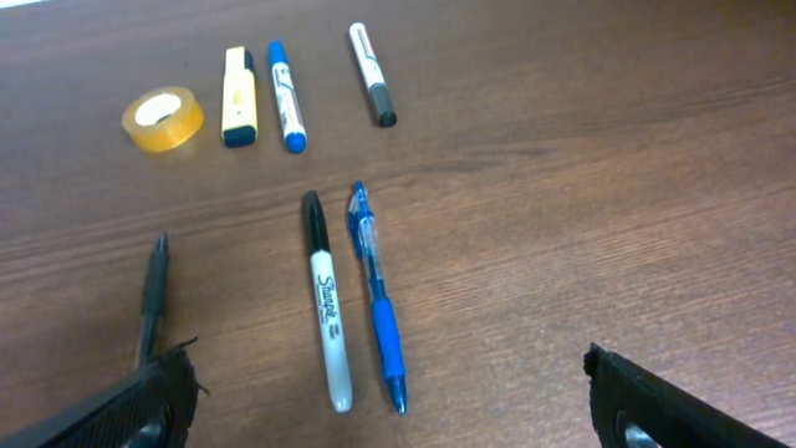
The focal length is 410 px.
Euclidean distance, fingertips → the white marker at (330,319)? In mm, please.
120 mm
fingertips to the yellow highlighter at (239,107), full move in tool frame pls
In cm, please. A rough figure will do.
12 cm left; 2 cm up; 25 cm forward
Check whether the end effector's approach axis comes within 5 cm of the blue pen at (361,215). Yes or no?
yes
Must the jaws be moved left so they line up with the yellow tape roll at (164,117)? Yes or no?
yes
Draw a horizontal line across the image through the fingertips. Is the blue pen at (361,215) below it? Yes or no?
no
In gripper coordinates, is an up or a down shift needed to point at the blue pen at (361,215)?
down
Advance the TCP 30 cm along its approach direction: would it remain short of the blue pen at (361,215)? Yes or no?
no
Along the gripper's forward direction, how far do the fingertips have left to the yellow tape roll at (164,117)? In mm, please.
240 mm
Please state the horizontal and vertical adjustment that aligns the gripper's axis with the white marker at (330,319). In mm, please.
34 mm left; 61 mm down
